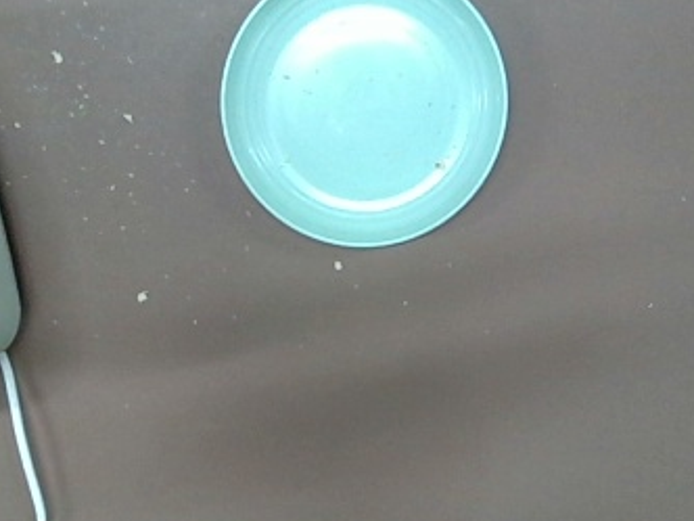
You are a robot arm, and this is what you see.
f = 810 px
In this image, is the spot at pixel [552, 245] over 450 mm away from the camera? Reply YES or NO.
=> YES.
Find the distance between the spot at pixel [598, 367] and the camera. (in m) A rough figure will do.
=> 0.62 m.
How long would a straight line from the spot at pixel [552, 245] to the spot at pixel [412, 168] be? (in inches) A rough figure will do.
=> 5 in.
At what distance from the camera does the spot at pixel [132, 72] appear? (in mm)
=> 581 mm.
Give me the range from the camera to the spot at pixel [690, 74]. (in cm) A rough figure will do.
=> 58 cm.
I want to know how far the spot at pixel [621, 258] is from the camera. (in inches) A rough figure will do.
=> 24 in.
